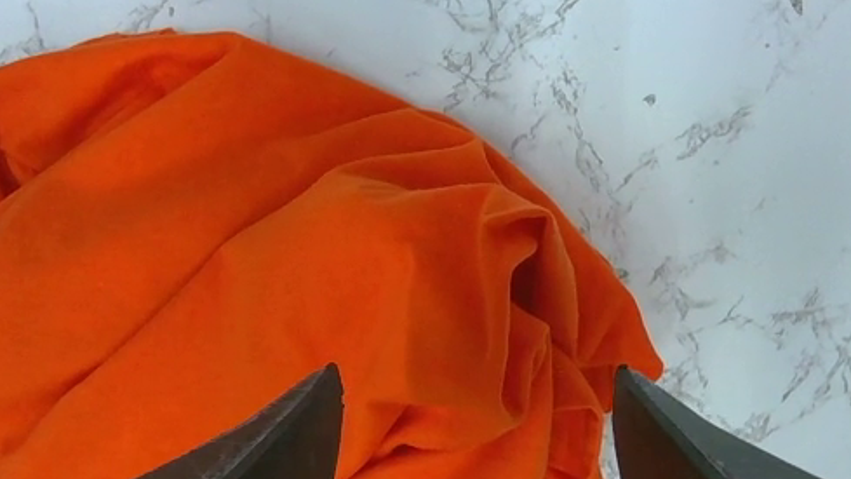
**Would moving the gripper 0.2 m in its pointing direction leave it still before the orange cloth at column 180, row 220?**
no

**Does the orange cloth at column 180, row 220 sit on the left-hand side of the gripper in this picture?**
yes

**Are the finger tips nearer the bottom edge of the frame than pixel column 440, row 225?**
yes

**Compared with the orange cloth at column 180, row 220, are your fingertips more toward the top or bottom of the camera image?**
bottom

